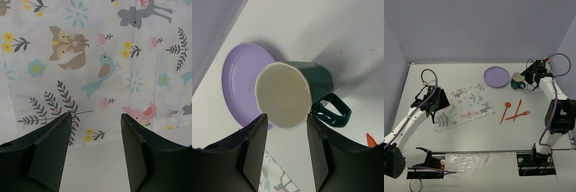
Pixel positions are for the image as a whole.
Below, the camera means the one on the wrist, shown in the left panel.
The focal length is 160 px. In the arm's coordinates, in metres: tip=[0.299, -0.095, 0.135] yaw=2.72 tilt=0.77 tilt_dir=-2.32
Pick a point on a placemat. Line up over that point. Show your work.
Placemat: pixel (107, 60)
Going straight down, the gripper lands at: (77, 97)
Offset right in the image ~ 0.050 m
Offset up in the image ~ 0.062 m
Image right, in the arm's axes = (cos(yaw), sin(yaw)) = (cos(2.72), sin(2.72)) = (-0.912, 0.409)
Image up, in the arm's axes = (-sin(yaw), cos(yaw)) = (-0.409, -0.912)
Move = offset right * image right + offset up * image up = 0.050 * (-0.912, 0.409) + 0.062 * (-0.409, -0.912) = (-0.071, -0.036) m
Goal = tip + move = (0.299, -0.095) + (-0.071, -0.036) = (0.228, -0.131) m
Length of the move = sqrt((-0.071)**2 + (-0.036)**2) = 0.080 m
Lined up to begin with (within 0.02 m)? 0.080 >= 0.02, so no
